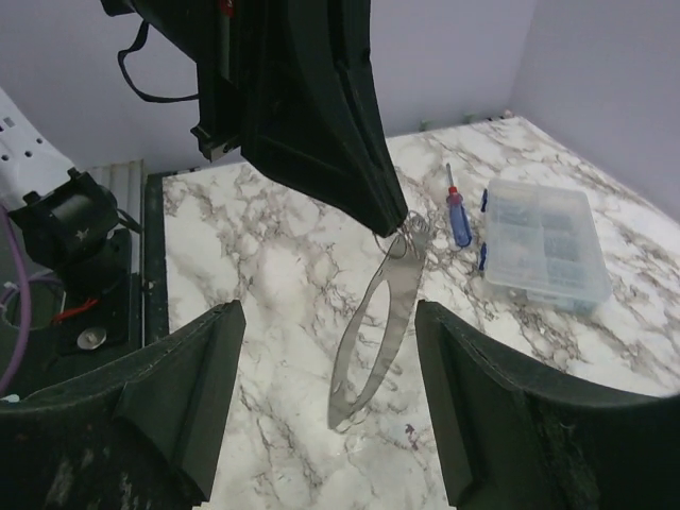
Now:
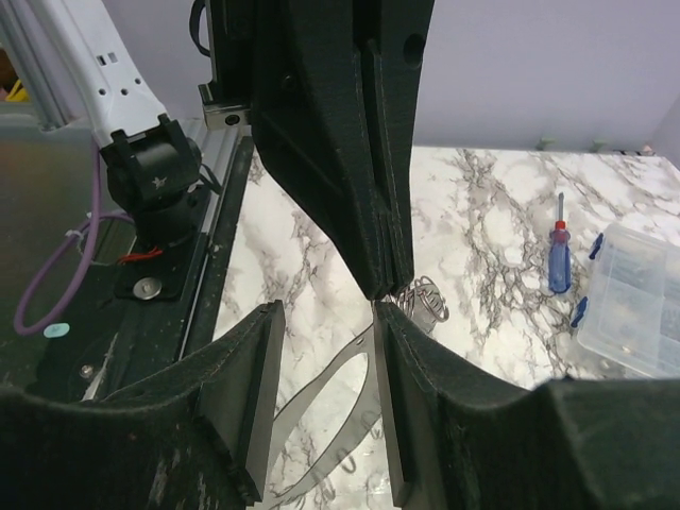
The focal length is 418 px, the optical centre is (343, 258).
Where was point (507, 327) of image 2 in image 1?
[430, 285]
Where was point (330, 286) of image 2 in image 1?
[269, 290]
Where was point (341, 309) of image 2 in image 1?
[284, 308]
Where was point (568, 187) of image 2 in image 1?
[453, 157]
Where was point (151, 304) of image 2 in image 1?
[100, 352]
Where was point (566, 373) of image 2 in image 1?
[485, 309]
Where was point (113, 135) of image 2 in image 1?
[25, 198]
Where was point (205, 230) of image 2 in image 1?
[135, 270]
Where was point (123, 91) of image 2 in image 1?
[27, 154]
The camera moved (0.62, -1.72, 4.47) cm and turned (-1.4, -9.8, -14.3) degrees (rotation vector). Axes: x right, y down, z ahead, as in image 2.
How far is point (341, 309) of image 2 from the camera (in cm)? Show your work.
Same point in image 1: (284, 308)
Lens distortion: small
Without the rotation = (284, 308) rotated by (1.4, 9.8, 14.3) degrees = (346, 290)
Parallax in y = 290 - 309 = -19 px
Pixels from centre = 290 - 258 = 32 px
Depth = (focal length × move down - pixels from centre × move ahead) / parallax = (418 × (-1.72) - 32 × 4.47) / (-19) = (-718.96 - 143.04) / (-19) = -862 / (-19) = 45.4 cm
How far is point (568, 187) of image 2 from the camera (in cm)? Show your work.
Same point in image 1: (453, 157)
Lens distortion: small
Without the rotation = (453, 157) rotated by (1.4, 9.8, 14.3) degrees = (559, 181)
Parallax in x = 559 - 568 = -9 px, too small to triangulate
Depth ≈ 63.6 cm
